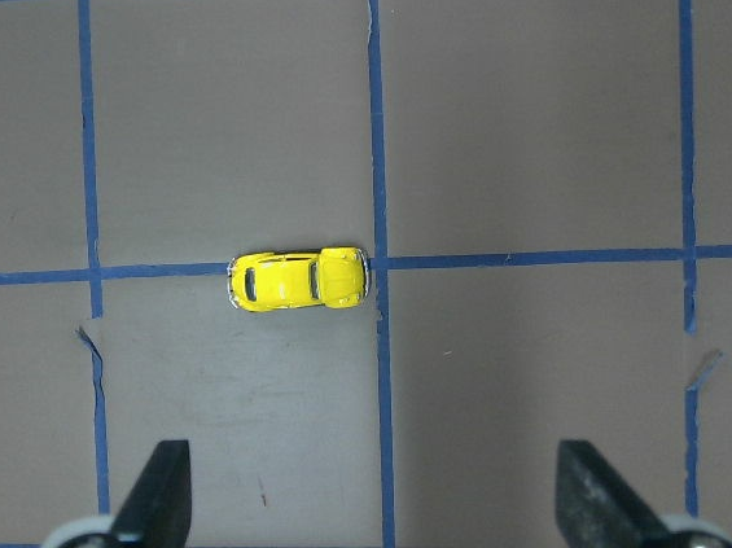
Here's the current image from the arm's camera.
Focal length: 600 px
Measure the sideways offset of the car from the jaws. Left: 3.5 cm
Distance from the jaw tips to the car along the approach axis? 30.0 cm
